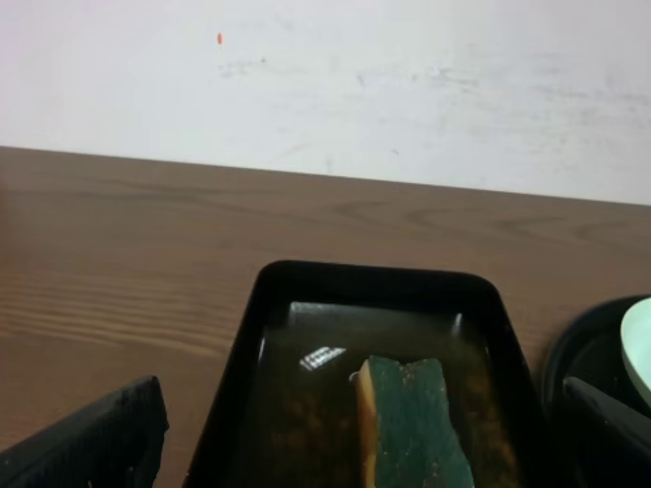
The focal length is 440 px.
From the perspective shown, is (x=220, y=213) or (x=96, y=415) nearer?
(x=96, y=415)

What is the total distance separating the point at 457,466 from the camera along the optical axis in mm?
218

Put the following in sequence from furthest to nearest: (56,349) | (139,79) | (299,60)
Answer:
(139,79)
(299,60)
(56,349)

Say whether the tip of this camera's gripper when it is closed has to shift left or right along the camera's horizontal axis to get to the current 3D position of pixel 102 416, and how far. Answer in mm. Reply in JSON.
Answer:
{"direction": "left", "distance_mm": 44}

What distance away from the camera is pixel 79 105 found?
0.603 meters

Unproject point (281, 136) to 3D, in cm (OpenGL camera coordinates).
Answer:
(-5.7, 14.2, -58.7)

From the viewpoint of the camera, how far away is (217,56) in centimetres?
54.7

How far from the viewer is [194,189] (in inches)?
21.99

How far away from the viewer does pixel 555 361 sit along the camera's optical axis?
30.0cm

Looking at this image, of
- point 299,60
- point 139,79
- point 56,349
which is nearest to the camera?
point 56,349

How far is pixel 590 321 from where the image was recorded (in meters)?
0.338

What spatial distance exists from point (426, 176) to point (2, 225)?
0.486 metres

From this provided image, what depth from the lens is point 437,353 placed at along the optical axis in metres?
0.325

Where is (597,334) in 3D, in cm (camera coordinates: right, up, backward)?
(22.1, -7.3, -33.9)

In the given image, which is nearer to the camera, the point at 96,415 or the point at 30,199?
the point at 96,415

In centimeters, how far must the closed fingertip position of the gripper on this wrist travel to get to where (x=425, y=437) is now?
16.2

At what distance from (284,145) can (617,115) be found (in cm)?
42.8

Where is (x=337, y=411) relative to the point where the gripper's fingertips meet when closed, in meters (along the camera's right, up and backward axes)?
(0.001, -0.072, -0.184)

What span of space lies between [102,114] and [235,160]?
0.182 meters

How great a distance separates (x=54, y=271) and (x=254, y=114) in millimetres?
298

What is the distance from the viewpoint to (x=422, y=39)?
1.666ft

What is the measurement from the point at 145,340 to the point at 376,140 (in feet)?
1.232

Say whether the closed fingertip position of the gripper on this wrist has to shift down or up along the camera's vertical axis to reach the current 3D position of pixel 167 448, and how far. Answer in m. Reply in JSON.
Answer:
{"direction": "down", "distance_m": 0.084}

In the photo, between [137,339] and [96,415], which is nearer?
[96,415]

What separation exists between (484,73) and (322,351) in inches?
15.58

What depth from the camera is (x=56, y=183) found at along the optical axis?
55.7 centimetres

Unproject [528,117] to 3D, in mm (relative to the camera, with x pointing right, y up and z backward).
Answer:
(256, 160, -537)
